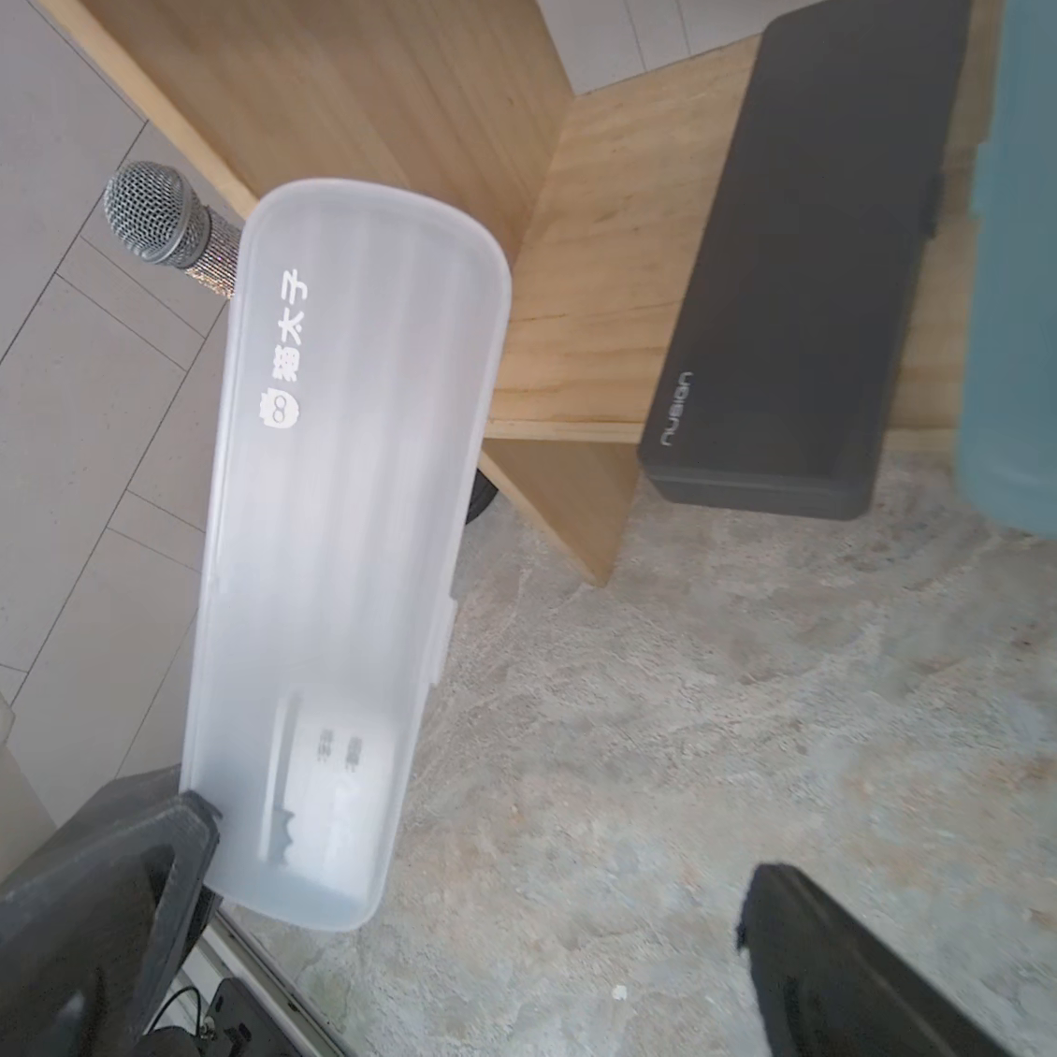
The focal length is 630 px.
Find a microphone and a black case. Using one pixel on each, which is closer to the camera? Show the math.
Microphone: pixel (154, 209), depth: about 34.6 cm
Black case: pixel (765, 423), depth: about 19.9 cm
Comparison: 19.9 < 34.6
Answer: black case
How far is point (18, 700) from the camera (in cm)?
56.4
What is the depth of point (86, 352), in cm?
55.4
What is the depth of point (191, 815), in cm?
21.2
